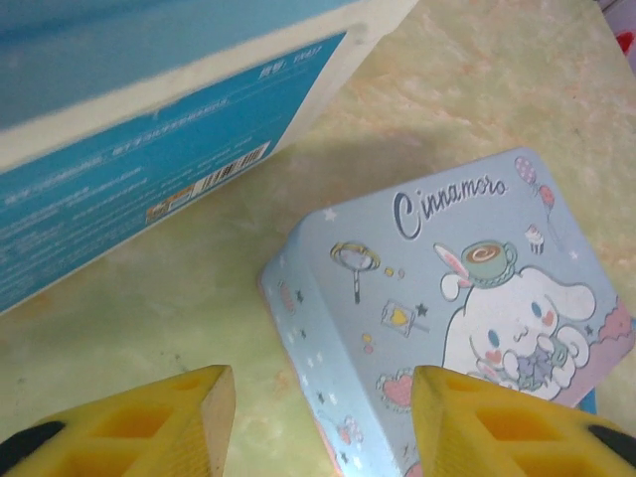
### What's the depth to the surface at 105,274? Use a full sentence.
The surface at 105,274 appears at a camera distance of 0.192 m.

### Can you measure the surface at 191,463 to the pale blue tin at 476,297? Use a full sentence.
The actual distance between the surface at 191,463 and the pale blue tin at 476,297 is close to 0.149 m.

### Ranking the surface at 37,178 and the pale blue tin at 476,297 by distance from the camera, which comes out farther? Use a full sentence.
Of the surface at 37,178 and the pale blue tin at 476,297, the camera is farther from the pale blue tin at 476,297.

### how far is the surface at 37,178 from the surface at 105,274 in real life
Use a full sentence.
The 3D distance between the surface at 105,274 and the surface at 37,178 comes to 0.111 m.

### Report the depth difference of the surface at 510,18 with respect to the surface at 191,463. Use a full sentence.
The depth of the surface at 510,18 minus the depth of the surface at 191,463 comes out to 0.373 m.

